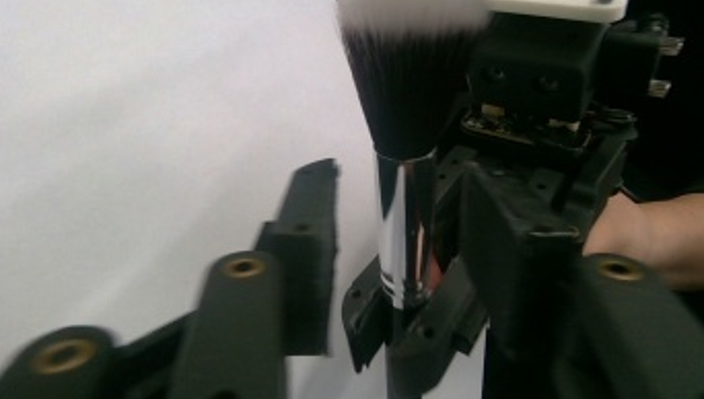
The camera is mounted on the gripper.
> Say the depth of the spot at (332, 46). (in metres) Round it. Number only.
0.41
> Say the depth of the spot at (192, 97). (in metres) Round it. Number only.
0.27
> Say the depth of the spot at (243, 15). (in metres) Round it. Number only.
0.35
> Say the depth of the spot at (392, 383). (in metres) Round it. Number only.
0.12
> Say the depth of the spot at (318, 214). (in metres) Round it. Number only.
0.09
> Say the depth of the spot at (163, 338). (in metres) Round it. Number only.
0.07
